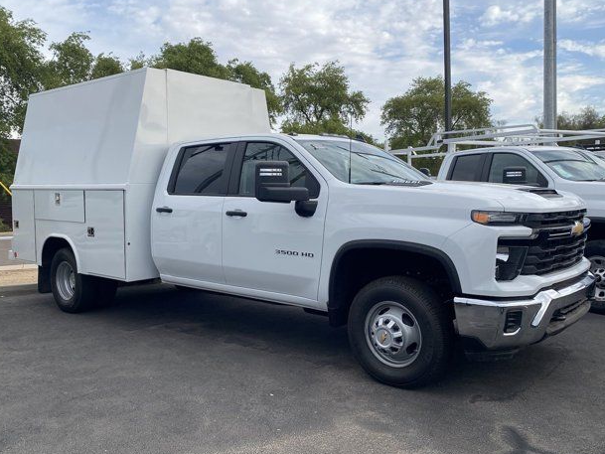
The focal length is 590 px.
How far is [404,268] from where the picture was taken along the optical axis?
4785 millimetres

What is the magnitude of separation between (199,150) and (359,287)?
2353 mm

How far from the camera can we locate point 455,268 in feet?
13.7

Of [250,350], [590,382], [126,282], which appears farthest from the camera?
[126,282]

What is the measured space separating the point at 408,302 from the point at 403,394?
72 centimetres

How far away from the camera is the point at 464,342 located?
4244mm

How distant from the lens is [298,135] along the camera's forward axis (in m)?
5.67

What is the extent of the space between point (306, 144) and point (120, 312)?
365cm

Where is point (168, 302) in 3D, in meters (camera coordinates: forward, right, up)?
(8.20, -1.87, -1.05)

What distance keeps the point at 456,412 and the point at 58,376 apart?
3288 millimetres

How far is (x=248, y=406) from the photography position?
431cm

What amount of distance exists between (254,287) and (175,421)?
5.67 ft

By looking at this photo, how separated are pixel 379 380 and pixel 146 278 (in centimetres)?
306

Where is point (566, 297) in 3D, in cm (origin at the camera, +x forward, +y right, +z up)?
(441, 198, -53)

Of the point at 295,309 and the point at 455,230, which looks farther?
the point at 295,309

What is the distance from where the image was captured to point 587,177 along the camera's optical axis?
7.37 meters

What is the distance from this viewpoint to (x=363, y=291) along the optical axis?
4.74 metres

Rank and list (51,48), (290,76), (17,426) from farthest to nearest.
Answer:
(290,76) > (51,48) > (17,426)

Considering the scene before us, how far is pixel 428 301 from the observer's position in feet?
14.4

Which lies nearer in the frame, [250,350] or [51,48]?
[250,350]

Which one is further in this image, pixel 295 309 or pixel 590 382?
pixel 295 309

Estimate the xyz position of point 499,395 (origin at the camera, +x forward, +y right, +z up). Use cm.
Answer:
(447, 150, -129)

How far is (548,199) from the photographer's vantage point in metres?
4.54
